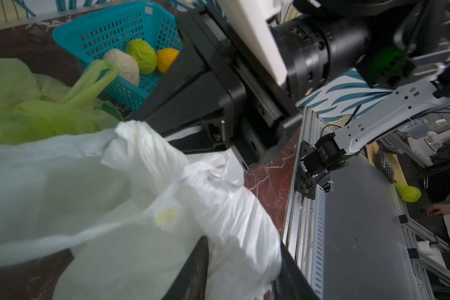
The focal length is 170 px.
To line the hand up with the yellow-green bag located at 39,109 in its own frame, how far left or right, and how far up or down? Left 21.2 centimeters; up 3.5 centimeters.
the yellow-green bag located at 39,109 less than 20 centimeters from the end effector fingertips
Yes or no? No.
